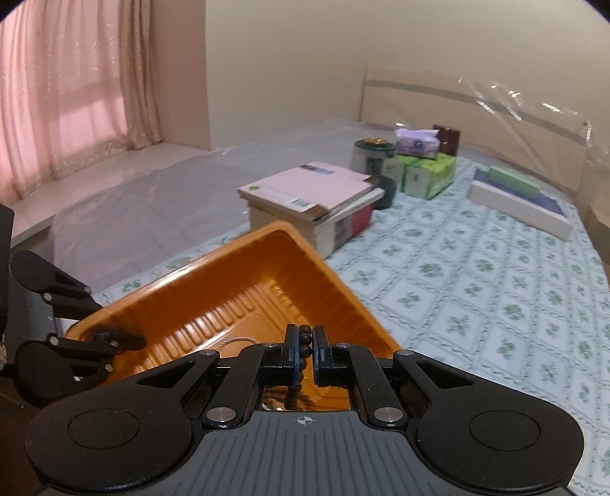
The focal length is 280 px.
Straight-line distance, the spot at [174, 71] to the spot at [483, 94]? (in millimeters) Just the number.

1804

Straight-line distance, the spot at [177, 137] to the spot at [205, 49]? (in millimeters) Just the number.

584

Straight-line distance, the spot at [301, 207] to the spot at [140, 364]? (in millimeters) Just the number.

318

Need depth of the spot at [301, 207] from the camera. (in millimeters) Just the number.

439

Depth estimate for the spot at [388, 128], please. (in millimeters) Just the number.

1737

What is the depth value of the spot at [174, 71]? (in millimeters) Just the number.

1136

